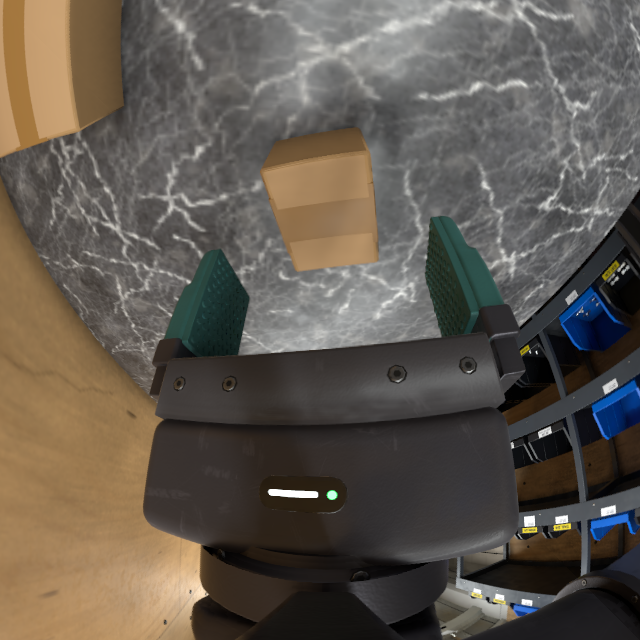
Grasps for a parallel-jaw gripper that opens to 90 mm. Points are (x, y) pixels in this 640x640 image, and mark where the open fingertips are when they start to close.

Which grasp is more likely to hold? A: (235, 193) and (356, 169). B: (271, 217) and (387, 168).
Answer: B

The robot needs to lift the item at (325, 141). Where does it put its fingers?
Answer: [[268, 204], [387, 187]]

